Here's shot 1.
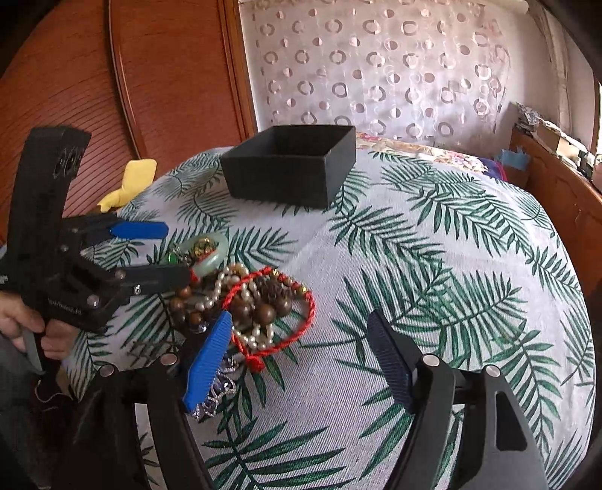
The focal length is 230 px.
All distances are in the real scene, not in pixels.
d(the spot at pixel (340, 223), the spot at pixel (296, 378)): 6 inches.
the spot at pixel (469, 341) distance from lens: 4 inches.
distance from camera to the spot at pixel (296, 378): 5 inches.
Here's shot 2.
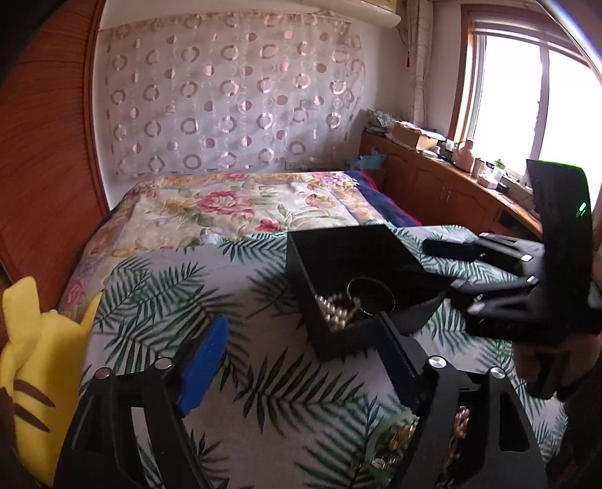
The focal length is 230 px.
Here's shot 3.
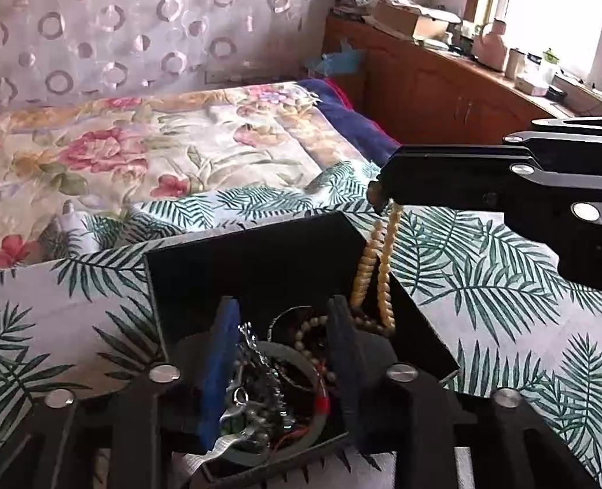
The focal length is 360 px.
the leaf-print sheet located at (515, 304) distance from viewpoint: 10 inches.
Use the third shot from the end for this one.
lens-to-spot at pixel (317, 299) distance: 6 inches.
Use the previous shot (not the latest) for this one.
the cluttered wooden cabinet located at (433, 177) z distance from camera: 54 inches.
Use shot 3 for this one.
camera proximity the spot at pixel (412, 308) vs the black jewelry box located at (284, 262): The spot at pixel (412, 308).
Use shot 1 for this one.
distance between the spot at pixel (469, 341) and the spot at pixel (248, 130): 61 inches.
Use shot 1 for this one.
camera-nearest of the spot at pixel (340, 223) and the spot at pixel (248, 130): The spot at pixel (340, 223).
